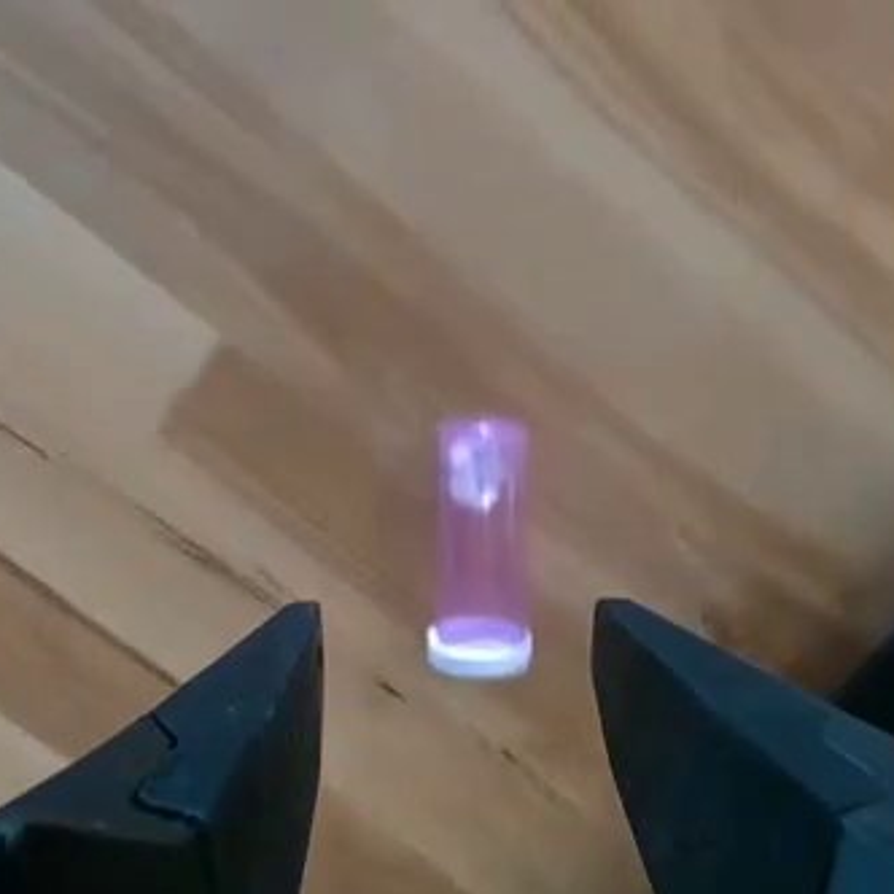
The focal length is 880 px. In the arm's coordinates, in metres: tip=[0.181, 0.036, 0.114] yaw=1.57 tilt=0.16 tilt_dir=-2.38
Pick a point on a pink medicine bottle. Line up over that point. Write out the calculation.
Pink medicine bottle: at (480, 542)
Where the gripper would land: (482, 439)
Gap right in the image ≈ 0.000 m
Gap up in the image ≈ -0.028 m
Image right, in the arm's axes = (cos(yaw), sin(yaw)) = (cos(1.57), sin(1.57)) = (0.001, 1.000)
Image up, in the arm's axes = (-sin(yaw), cos(yaw)) = (-1.000, 0.001)
Move = gap right × image right + gap up × image up = 0.000 × (0.001, 1.000) + (-0.028) × (-1.000, 0.001) = (0.028, 0.000) m
Goal = tip + move = (0.181, 0.036) + (0.028, 0.000) = (0.209, 0.036) m
Distance to move = √(0.028² + 0.000²) = 0.028 m
Already lined up (within 0.02 m)? 0.028 ≥ 0.02, so no
